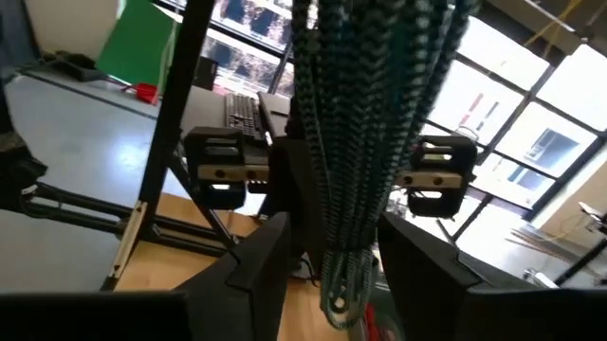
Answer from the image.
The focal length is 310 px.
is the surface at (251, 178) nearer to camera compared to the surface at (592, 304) No
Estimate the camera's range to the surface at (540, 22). Somewhere near 348 centimetres.
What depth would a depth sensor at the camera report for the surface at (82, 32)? Estimated at 294 centimetres.
